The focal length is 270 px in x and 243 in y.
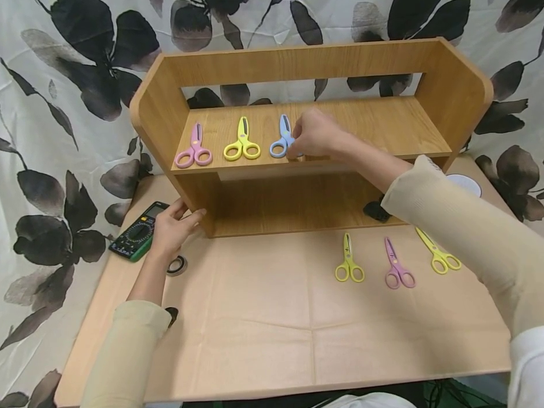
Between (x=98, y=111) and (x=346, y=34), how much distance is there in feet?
1.695

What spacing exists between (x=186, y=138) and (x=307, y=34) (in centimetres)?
31.0

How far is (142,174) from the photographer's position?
2.774ft

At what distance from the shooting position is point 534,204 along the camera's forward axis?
1.920 feet

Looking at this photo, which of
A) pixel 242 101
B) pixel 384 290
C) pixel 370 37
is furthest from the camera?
pixel 242 101

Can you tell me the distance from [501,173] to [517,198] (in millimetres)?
79

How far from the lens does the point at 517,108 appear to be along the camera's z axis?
0.589m

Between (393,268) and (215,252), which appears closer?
(393,268)

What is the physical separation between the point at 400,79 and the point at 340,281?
508 mm

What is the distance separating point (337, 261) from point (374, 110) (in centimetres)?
36.4

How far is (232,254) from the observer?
65.0 cm

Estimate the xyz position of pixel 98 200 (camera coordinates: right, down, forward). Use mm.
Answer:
(-413, -9, 689)

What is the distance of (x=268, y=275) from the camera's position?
0.598 metres

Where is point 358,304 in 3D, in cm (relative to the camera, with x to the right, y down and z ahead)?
(17.2, 22.3, 52.8)

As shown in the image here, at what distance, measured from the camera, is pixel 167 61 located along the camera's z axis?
0.479 metres

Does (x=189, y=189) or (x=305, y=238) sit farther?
(x=305, y=238)

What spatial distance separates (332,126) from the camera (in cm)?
34.0

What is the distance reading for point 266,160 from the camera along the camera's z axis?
1.518ft

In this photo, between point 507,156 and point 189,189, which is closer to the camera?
point 189,189

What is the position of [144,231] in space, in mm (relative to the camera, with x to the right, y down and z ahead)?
(-307, 74, 687)

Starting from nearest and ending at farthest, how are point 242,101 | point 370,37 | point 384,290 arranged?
point 370,37 → point 384,290 → point 242,101

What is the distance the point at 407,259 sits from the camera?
0.582 metres

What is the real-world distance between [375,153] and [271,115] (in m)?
0.307
